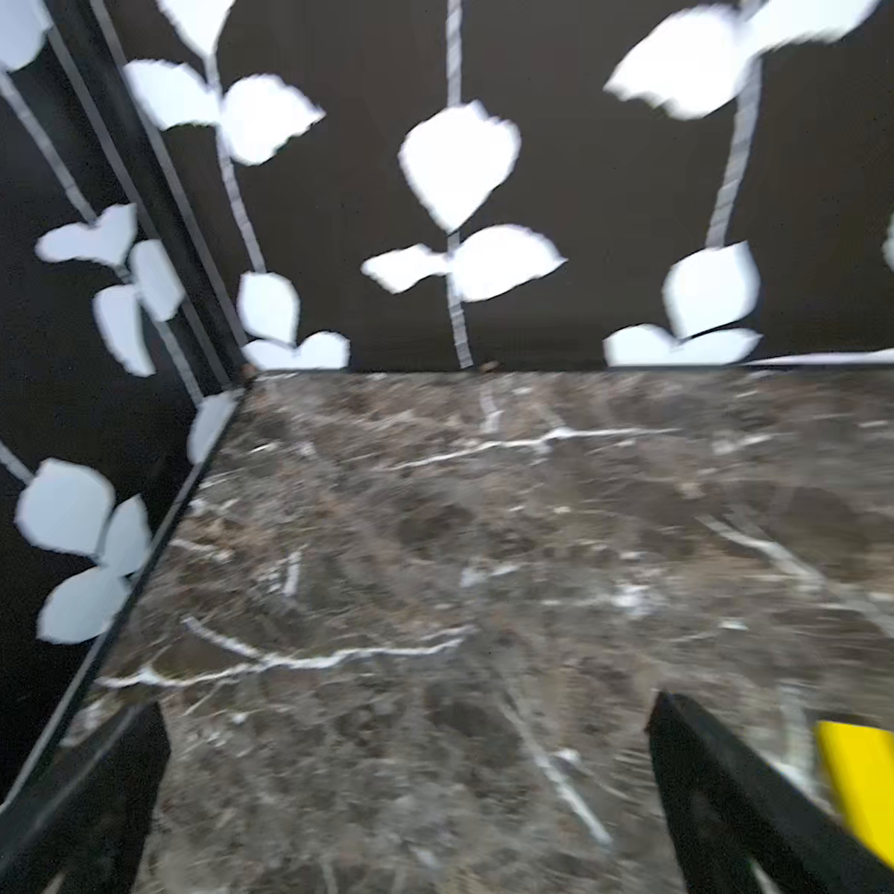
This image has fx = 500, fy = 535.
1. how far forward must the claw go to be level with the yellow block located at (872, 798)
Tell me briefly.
Estimated 8.8cm.
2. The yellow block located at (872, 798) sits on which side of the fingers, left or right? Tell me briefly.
Hmm, right.
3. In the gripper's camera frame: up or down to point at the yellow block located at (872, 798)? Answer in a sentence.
Go down to aim at the yellow block located at (872, 798).
